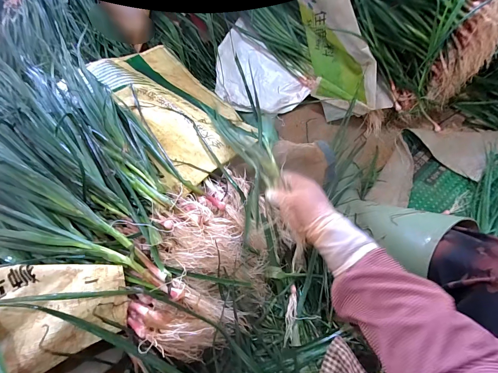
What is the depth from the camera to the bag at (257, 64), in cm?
81.6
